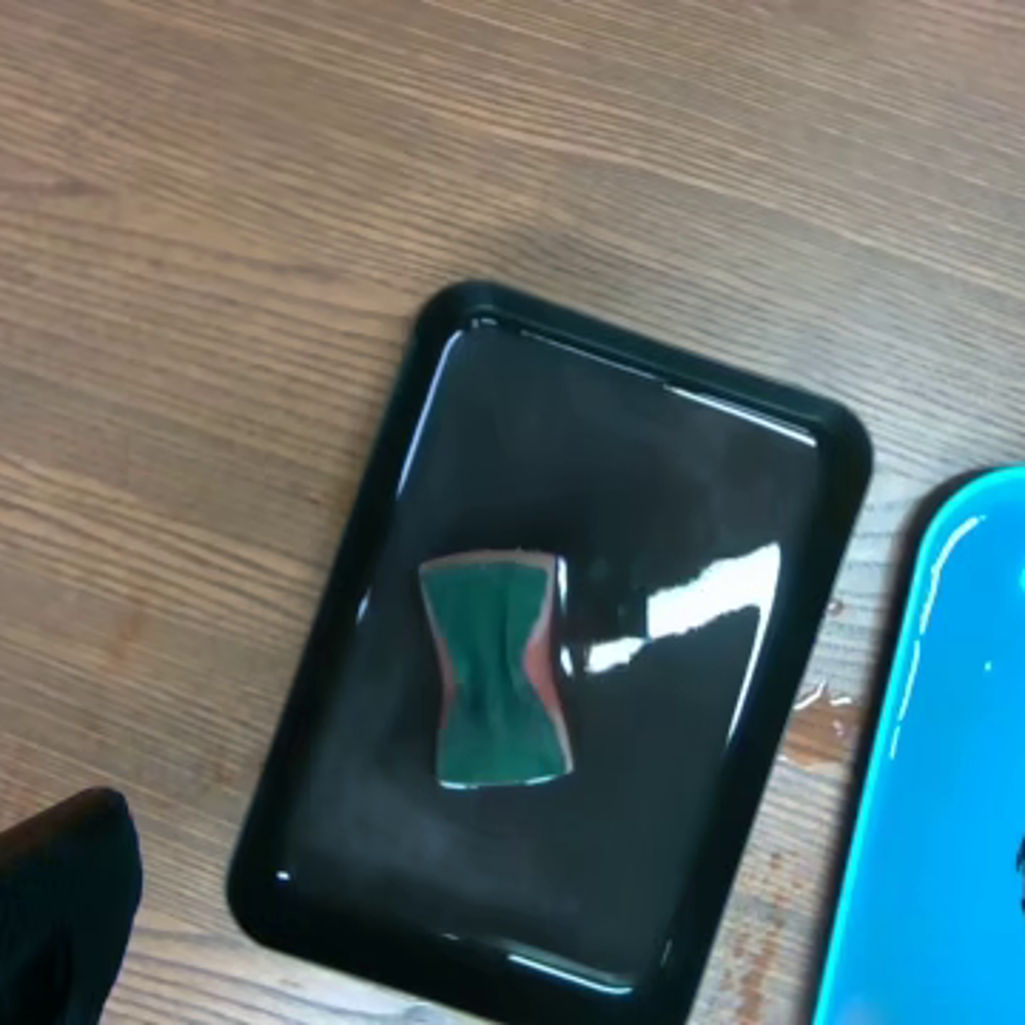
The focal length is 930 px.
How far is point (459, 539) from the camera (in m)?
0.392
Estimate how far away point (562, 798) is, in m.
0.391
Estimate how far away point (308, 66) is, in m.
0.400
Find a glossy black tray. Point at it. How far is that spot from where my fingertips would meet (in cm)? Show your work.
Where the fingertips would meet: pixel (576, 842), depth ≈ 9.5 cm
Glossy black tray: pixel (670, 744), depth ≈ 39.2 cm
Ahead = object depth − fingertip depth = 39.2 − 9.5 = 29.7 cm
Right of the fingertips ≈ 3.7 cm
Down from the fingertips ≈ 6.4 cm
Total distance = √(ahead² + right² + down²) = √(29.7² + 3.7² + 6.4²) = 30.6 cm
